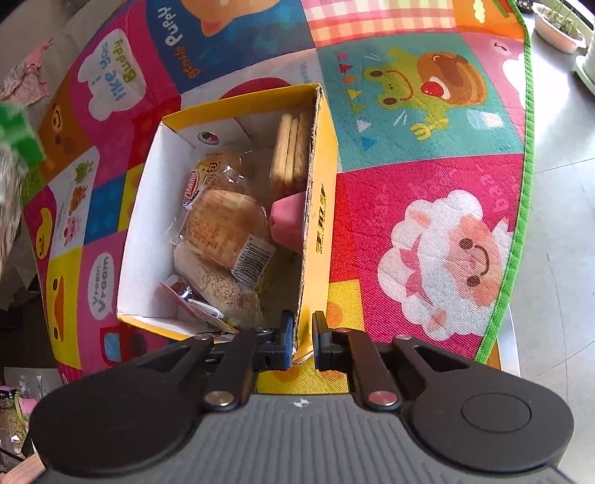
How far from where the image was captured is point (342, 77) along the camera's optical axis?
263 millimetres

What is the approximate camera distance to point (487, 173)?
0.667 feet

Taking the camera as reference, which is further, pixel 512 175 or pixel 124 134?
pixel 124 134

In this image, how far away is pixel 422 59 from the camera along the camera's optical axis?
24.3 cm

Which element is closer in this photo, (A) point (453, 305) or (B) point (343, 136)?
(A) point (453, 305)

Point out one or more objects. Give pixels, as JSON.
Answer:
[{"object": "box", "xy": [322, 209]}, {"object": "held bag", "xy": [19, 142]}]

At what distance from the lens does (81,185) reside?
382 mm

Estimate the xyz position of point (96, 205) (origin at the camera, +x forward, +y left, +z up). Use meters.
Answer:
(0.348, 0.331, 0.072)

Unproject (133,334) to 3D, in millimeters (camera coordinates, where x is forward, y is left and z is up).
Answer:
(272, 201, -102)

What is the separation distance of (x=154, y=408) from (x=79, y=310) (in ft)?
1.356

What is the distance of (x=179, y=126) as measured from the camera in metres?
0.225

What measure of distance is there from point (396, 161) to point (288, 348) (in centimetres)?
20.0

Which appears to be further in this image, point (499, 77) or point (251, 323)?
point (499, 77)

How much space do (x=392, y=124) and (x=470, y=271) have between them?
0.509ft

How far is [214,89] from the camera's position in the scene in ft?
1.038

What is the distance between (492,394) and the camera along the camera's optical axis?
0.048 meters

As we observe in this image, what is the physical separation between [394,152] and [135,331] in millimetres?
343

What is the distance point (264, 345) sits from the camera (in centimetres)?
9.2
